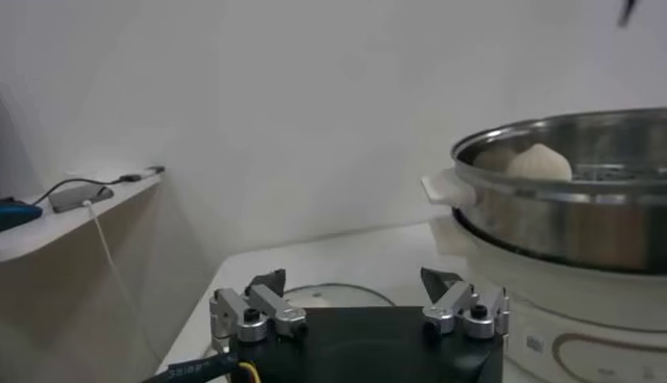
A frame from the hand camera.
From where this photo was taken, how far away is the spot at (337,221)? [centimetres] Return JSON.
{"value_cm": 74.9}
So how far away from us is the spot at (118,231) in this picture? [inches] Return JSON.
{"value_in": 29.8}
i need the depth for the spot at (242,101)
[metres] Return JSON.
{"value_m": 0.672}
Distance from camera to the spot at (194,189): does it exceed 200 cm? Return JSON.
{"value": false}
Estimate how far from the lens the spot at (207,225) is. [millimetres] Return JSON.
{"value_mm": 754}
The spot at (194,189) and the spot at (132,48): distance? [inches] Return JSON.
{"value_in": 11.5}
